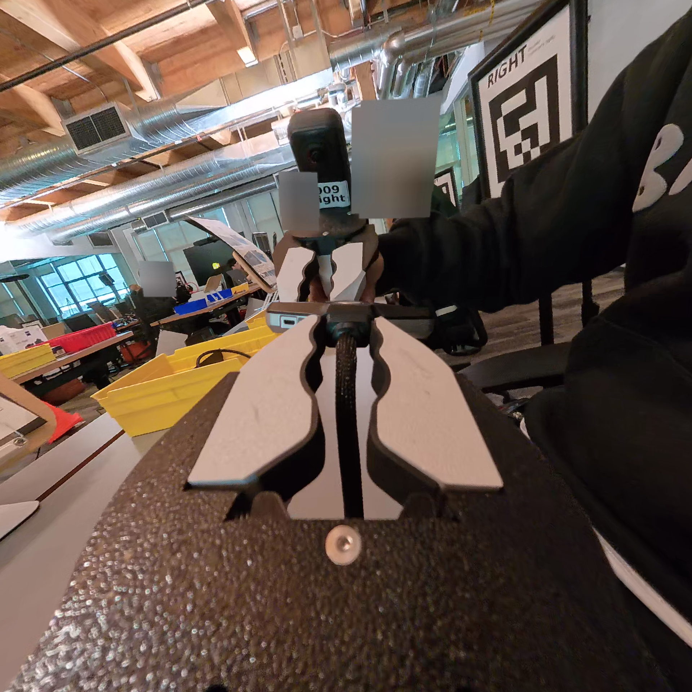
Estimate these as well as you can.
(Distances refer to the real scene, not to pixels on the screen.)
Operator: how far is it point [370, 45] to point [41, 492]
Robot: 412.1 cm.
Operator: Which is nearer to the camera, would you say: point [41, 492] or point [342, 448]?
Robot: Point [342, 448].
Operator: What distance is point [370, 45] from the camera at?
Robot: 290.4 cm.
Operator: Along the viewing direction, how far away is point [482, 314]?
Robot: 269.6 cm.
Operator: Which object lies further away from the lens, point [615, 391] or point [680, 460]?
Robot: Point [615, 391].
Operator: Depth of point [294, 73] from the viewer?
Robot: 295.5 cm.
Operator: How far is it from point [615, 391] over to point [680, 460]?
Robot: 7.6 cm.
